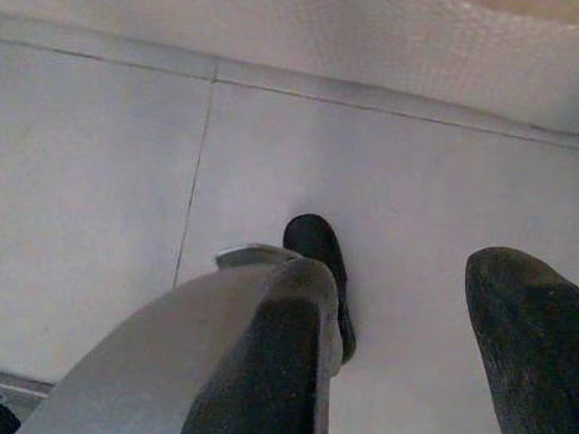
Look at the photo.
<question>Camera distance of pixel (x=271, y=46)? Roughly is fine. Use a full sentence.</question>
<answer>The camera is separated from pixel (x=271, y=46) by 0.53 meters.</answer>
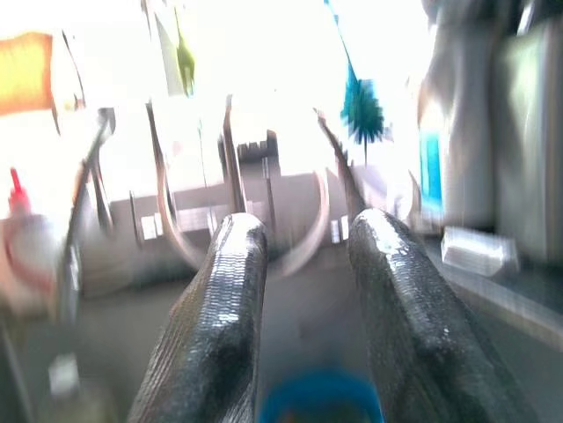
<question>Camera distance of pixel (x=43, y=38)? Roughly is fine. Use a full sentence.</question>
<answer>The camera is separated from pixel (x=43, y=38) by 0.46 meters.</answer>
